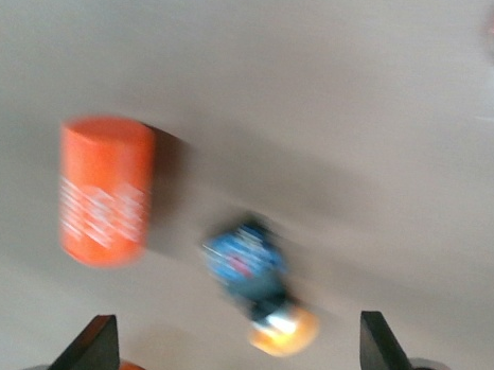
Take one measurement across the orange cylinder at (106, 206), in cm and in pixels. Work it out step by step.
Real size ≈ 8.9 cm
Endpoints: (105, 265), (108, 117)
Size in pixels = sqrt((108 - 105)^2 + (265 - 117)^2) = 148 px
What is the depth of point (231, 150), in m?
0.246
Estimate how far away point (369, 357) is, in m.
0.134
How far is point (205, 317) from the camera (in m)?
0.292
